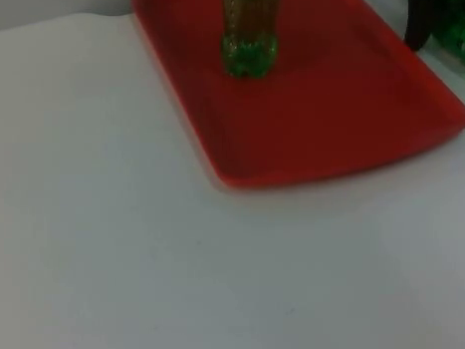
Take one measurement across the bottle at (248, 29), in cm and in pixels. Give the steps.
Real size ≈ 5.1 cm
Edge pixels: (224, 29), (275, 30)
Size in the image = √((275 - 224)² + (30 - 29)²) = 51 px
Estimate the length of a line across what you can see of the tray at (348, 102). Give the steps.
Real size ≈ 27.2 cm
Edge pixels: (172, 85), (443, 85)
Size in the image = 443 - 172 = 271 px
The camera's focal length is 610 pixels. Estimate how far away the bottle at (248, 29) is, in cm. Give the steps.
Distance from the camera = focal length × real size / size in the image = 610 × 5.1 / 51 = 61.0 cm
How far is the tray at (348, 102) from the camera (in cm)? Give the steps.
Distance from the camera = focal length × real size / size in the image = 610 × 27.2 / 271 = 61.2 cm
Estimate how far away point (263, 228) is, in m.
0.515
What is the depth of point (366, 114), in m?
0.605
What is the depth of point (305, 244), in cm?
50.4
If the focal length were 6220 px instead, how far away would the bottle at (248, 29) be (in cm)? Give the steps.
Distance from the camera = focal length × real size / size in the image = 6220 × 5.1 / 51 = 622.0 cm
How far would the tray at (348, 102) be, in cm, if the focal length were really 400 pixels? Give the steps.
Distance from the camera = focal length × real size / size in the image = 400 × 27.2 / 271 = 40.1 cm
